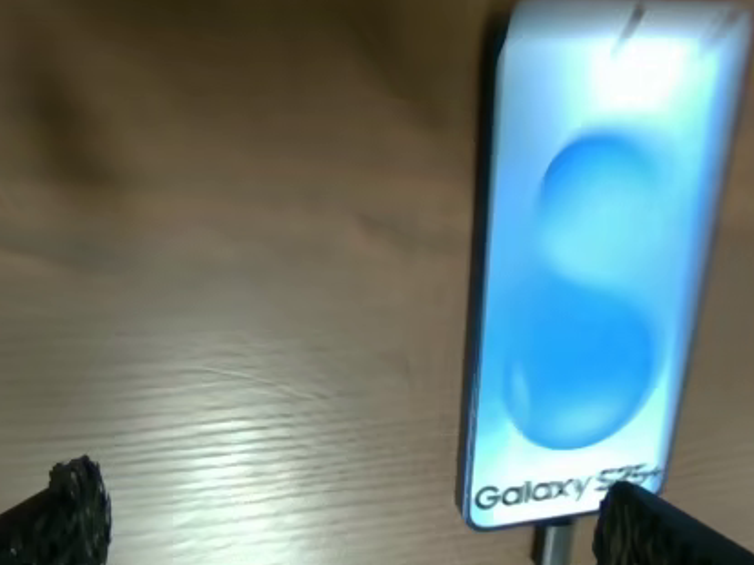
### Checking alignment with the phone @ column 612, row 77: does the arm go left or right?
right

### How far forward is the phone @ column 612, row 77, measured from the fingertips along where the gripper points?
91 mm

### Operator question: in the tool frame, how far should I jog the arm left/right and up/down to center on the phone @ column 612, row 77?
67 mm to the right, 59 mm up

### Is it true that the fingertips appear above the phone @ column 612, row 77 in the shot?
no

